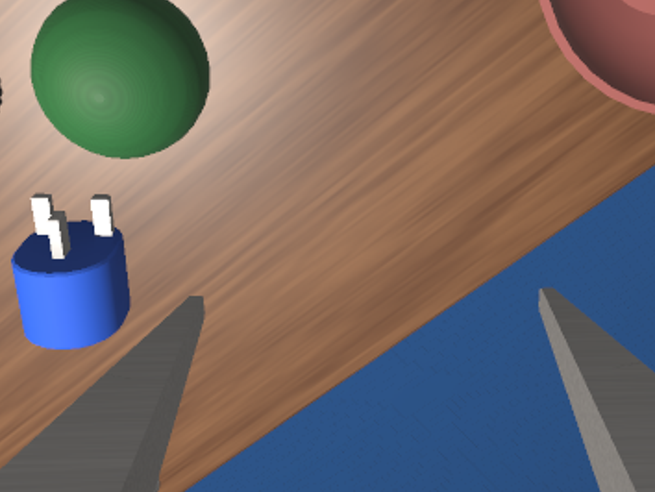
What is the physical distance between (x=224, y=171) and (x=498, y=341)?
103.2 centimetres

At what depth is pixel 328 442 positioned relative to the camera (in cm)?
138.4

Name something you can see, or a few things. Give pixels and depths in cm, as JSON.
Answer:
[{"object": "ball", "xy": [121, 71], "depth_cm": 24.3}, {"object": "plug", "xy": [71, 276], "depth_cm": 29.0}]

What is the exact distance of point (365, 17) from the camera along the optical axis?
28.8 cm

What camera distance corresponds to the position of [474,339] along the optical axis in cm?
128.2

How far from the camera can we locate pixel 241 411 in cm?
37.0

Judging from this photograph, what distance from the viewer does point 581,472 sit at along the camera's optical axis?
140.4cm

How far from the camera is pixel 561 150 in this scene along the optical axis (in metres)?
0.309

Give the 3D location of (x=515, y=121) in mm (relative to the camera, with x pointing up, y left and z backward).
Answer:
(48, -72, -304)

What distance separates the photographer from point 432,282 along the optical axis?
33.7 centimetres

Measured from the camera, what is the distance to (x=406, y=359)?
4.274 feet

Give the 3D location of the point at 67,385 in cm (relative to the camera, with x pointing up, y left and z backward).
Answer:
(-6.1, 11.4, -36.5)
